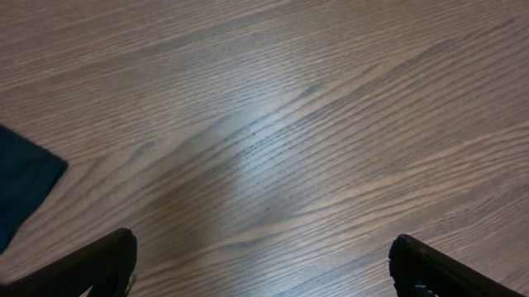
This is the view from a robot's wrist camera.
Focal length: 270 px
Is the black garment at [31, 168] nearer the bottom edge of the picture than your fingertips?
No.
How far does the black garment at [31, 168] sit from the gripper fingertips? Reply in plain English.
The black garment at [31, 168] is located 267 mm from the end effector's fingertips.
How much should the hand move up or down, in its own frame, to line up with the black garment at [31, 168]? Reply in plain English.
The up/down move of the end effector in its own frame that lines it up with the black garment at [31, 168] is 54 mm down.
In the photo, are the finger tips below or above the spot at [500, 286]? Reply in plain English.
The finger tips appear above the spot at [500, 286] in the photo.
